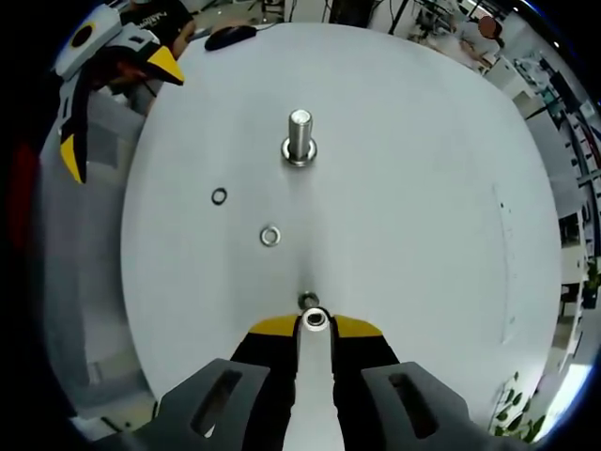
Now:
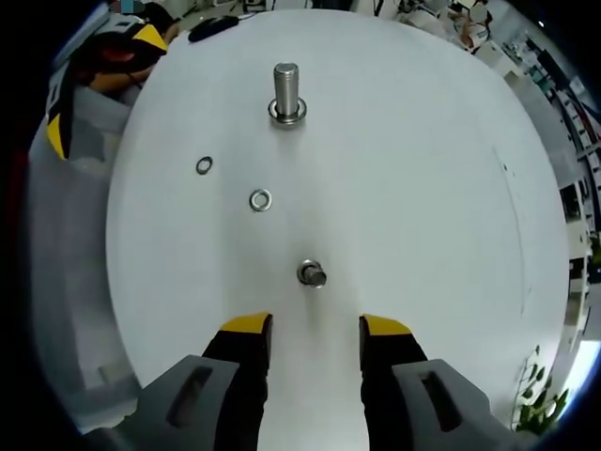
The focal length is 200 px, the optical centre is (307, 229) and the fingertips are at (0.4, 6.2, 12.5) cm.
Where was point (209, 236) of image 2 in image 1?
[222, 263]
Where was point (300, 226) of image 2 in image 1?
[304, 262]
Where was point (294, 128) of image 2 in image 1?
[304, 168]
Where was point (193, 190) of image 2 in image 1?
[207, 218]
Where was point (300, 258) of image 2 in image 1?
[301, 290]
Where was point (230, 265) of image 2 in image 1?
[240, 290]
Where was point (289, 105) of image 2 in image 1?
[301, 149]
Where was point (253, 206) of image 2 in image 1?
[263, 241]
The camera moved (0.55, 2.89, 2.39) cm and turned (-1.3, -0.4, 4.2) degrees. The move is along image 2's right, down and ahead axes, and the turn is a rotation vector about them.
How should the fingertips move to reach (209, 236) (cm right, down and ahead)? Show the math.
In image 1: (222, 263)
Lens distortion: too large to triangulate
Depth ≈ 15.5 cm
Right of the camera ≈ -8.3 cm
Down from the camera ≈ 0.5 cm
From the fingertips = (right, down, depth) − fingertips = (-8.3, 0.5, 15.5) − (0.4, 6.2, 12.5) = (-8.7, -5.7, 3.0) cm
Between the fingers? no
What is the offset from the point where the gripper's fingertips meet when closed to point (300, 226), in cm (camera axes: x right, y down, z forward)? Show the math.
In image 1: (304, 262)
Lens distortion: small
Corrected for the turn = (304, 262) rotated by (1.3, 0.4, -4.2) degrees = (308, 257)
Parallax in y = 257 − 226 = 31 px
Pixels from centre = 257 − 229 = 28 px
Depth = (focal length × move down − pixels from centre × move ahead) ÷ parallax = (200 × 2.89 − 28 × 2.39) ÷ 31 = (578 − 66.92) ÷ 31 = 511.08 ÷ 31 = 16.5 cm
Right of the camera = (x − centre x) × depth ÷ focal length = (300 − 307) × 16.5 ÷ 200 = -0.6 cm
Down from the camera = (y − centre y) × depth ÷ focal length = (226 − 229) × 16.5 ÷ 200 = -0.2 cm
From the fingertips = (right, down, depth) − fingertips = (-0.6, -0.2, 16.5) − (0.4, 6.2, 12.5) = (-1.0, -6.4, 4.0) cm
Between the fingers? no
